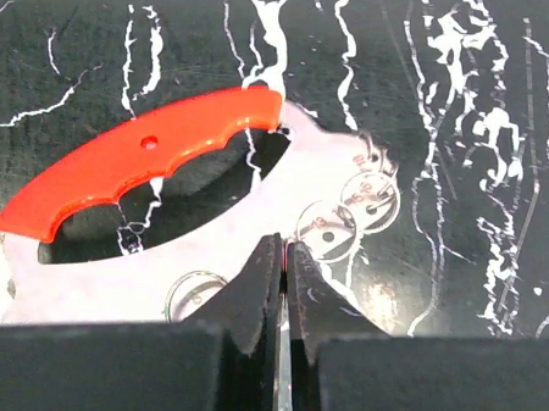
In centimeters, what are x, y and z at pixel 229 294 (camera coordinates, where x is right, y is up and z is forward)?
(-0.9, -1.7, 9.4)

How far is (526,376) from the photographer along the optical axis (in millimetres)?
32

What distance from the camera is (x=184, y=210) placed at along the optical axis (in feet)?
0.670

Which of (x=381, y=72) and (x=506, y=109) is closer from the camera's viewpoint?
(x=381, y=72)

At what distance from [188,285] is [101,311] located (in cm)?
3.5

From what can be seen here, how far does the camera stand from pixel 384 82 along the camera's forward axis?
0.756ft

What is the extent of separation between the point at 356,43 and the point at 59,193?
5.80 inches

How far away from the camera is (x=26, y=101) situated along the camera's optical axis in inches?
7.18

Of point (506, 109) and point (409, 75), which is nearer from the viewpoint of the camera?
point (409, 75)

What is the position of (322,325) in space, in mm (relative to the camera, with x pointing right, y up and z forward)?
(8, -20, 79)

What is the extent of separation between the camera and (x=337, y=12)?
0.722 ft

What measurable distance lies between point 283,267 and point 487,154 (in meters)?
0.184

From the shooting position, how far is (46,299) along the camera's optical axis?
18.5 centimetres

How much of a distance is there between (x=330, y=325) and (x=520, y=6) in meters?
0.254

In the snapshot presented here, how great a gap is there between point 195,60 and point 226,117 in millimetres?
30

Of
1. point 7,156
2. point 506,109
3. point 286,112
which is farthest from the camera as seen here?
point 506,109

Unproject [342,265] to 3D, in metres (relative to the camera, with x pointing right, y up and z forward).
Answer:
(0.033, -0.029, 0.230)

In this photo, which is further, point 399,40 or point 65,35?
point 399,40

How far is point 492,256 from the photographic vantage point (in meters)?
0.259

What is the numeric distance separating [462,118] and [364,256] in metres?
0.092

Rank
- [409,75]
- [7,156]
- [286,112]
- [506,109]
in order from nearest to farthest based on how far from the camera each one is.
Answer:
[7,156] < [286,112] < [409,75] < [506,109]

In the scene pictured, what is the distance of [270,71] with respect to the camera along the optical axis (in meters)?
0.212

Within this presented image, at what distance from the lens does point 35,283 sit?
184 mm
